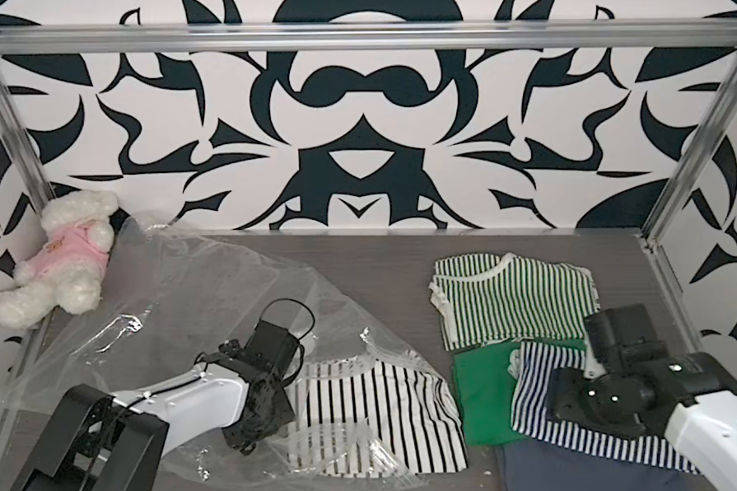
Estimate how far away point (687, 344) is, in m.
1.095
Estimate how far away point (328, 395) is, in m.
0.994
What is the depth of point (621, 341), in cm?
63.7
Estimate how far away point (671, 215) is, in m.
1.211
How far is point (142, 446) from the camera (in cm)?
48.8
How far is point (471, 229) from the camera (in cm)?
127.5
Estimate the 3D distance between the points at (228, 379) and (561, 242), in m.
0.840
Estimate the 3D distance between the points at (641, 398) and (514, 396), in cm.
35.5
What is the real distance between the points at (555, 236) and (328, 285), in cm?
50.2
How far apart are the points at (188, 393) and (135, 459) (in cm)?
12.2
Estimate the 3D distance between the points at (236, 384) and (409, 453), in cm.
37.0
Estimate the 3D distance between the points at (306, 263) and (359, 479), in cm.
42.0
